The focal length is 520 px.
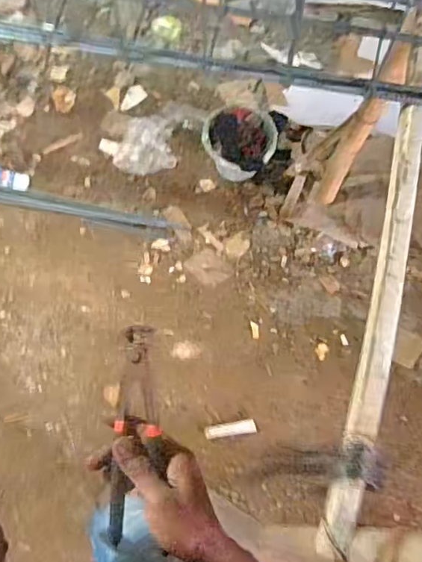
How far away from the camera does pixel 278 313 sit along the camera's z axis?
5.446 ft

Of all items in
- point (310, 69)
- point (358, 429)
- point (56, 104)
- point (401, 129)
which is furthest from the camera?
point (310, 69)

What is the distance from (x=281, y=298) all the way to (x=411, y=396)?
499 millimetres

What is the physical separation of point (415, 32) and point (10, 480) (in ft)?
4.702

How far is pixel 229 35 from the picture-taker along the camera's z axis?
88.59 inches

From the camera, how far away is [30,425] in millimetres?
1443

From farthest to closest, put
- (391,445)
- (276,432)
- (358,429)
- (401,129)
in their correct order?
1. (391,445)
2. (276,432)
3. (401,129)
4. (358,429)

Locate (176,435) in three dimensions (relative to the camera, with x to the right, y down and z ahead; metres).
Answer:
(-0.099, 0.447, 1.456)

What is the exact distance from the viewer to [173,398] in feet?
4.897

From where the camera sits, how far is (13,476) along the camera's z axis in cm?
137.5

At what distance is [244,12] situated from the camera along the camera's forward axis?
2241 mm

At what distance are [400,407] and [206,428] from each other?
61.4cm

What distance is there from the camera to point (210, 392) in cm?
151.4

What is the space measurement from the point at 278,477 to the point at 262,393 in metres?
0.256

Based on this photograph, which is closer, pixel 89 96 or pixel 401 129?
pixel 401 129

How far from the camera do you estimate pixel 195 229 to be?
1781 mm

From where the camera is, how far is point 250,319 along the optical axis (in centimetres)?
164.4

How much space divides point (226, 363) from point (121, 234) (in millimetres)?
563

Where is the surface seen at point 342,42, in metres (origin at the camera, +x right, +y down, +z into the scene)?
(0.514, -0.919, 2.182)

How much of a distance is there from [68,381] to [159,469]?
111.3 centimetres

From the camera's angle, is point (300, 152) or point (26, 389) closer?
point (26, 389)

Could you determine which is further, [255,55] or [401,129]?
[255,55]

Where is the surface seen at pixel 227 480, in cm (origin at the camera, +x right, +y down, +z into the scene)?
(4.6, 55.3, 138.6)
